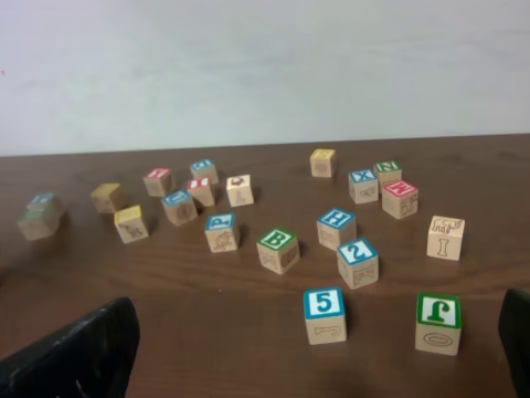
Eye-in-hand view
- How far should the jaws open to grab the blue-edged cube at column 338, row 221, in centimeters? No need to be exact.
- 4 cm
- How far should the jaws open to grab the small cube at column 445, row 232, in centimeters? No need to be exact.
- 3 cm
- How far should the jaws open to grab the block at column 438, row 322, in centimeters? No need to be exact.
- 3 cm
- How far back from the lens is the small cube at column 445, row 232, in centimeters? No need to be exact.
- 33 cm
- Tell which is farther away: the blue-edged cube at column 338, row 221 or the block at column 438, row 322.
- the blue-edged cube
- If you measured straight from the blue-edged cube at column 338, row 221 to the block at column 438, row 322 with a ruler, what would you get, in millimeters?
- 143 mm
